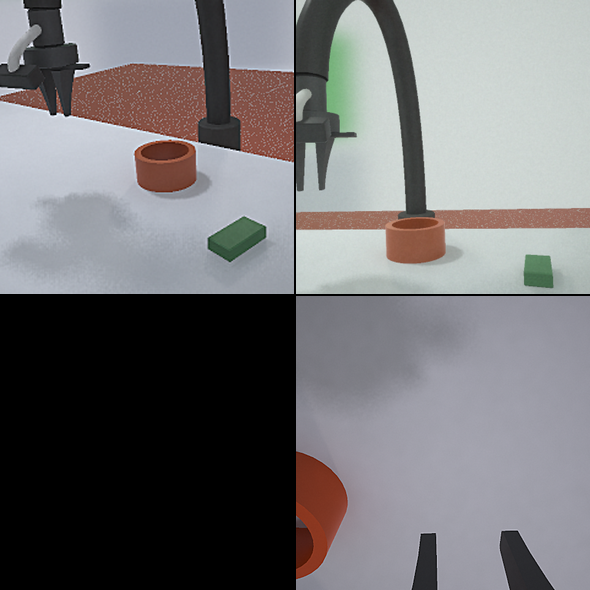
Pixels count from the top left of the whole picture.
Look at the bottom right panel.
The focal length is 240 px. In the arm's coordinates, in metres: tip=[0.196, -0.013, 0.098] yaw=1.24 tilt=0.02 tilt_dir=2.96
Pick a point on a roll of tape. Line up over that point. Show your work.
Roll of tape: at (301, 496)
Where the gripper would land: (448, 422)
Gap right in the picture ≈ -0.104 m
Gap up in the picture ≈ -0.035 m
Picture right, in the arm's axes = (cos(yaw), sin(yaw)) = (cos(1.24), sin(1.24)) = (0.325, 0.946)
Picture up, in the arm's axes = (-sin(yaw), cos(yaw)) = (-0.946, 0.325)
Move = gap right × picture right + gap up × picture up = -0.104 × (0.325, 0.946) + (-0.035) × (-0.946, 0.325) = (-0.001, -0.110) m
Target = tip + move = (0.196, -0.013) + (-0.001, -0.110) = (0.195, -0.123) m
Distance to move = √((-0.001)² + (-0.110)²) = 0.110 m
Already lined up (within 0.02 m)? 0.110 ≥ 0.02, so no
